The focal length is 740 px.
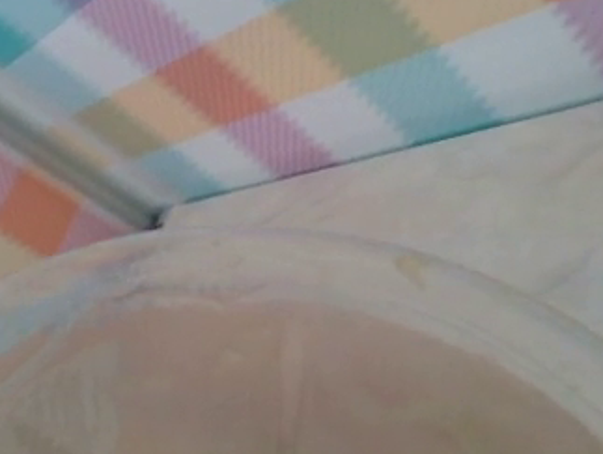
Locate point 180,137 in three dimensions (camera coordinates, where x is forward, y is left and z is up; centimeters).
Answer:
(76.7, 12.8, 9.4)

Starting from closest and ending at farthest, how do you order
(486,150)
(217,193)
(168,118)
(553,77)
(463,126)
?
1. (553,77)
2. (486,150)
3. (463,126)
4. (168,118)
5. (217,193)

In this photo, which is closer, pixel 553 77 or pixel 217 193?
pixel 553 77

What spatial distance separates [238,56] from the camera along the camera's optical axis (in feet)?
2.03

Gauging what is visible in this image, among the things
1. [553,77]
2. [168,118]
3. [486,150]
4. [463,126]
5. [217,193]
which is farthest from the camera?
[217,193]

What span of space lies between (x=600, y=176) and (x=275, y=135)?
1.025 feet

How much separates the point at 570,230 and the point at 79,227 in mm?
616

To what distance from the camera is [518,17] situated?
1.624ft

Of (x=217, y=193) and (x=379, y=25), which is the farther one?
(x=217, y=193)

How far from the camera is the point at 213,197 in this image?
33.74 inches

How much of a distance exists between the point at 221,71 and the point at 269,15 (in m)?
0.10

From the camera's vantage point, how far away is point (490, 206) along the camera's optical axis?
0.53 meters

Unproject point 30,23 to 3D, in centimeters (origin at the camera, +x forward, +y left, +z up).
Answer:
(66.6, 25.3, 19.0)

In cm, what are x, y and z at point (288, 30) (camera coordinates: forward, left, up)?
(57.1, 1.1, 15.1)

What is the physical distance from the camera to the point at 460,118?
23.60 inches

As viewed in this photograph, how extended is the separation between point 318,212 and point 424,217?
0.13 meters

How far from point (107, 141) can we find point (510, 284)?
1.682 ft

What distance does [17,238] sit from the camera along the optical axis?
2.765 ft

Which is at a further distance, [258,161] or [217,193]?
[217,193]

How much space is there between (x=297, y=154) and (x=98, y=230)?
0.33 metres

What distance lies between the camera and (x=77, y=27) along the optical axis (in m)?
0.65

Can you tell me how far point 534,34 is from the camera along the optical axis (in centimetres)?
50.2

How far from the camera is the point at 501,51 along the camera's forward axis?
0.52 m
